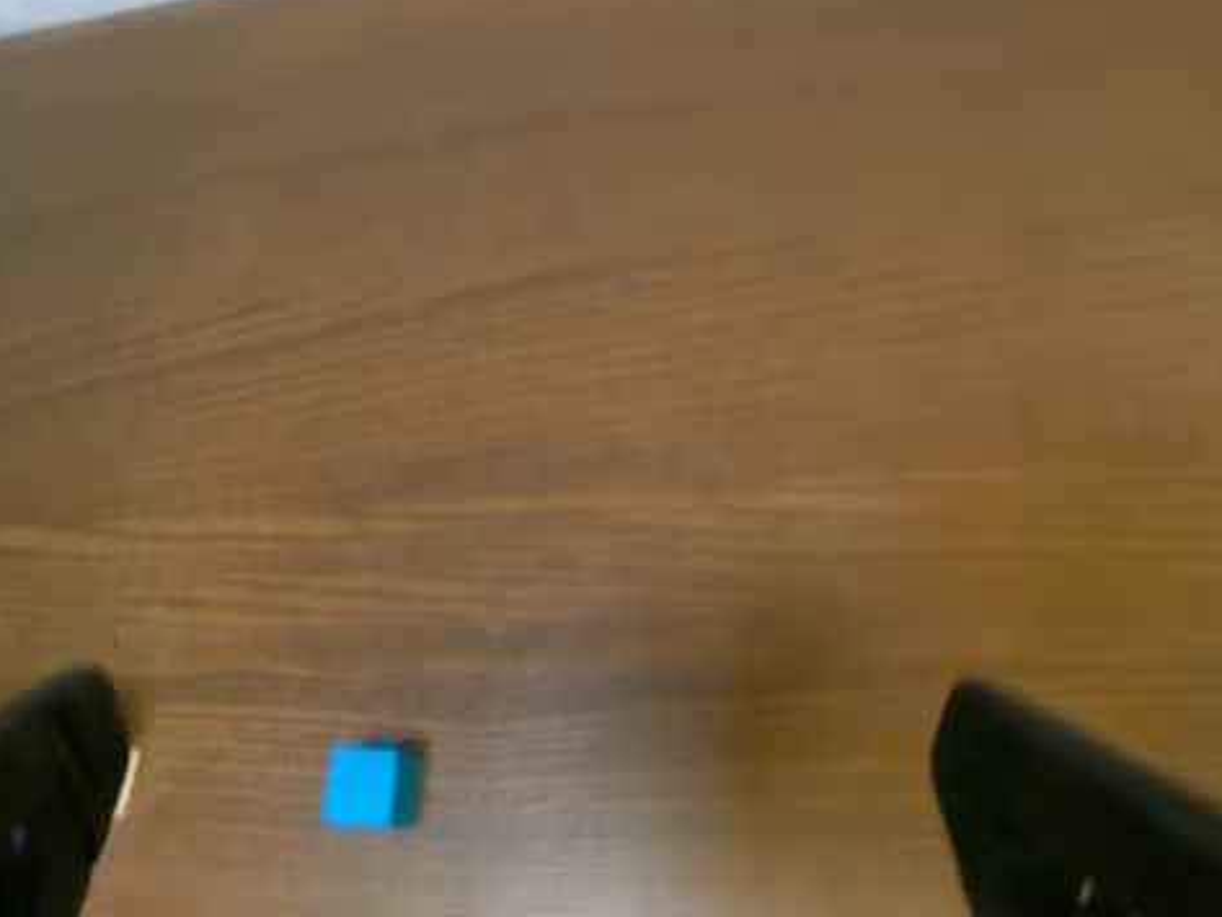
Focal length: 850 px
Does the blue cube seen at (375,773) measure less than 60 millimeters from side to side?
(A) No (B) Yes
B
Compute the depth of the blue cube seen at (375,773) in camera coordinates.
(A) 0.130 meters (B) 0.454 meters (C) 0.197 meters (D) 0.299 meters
D
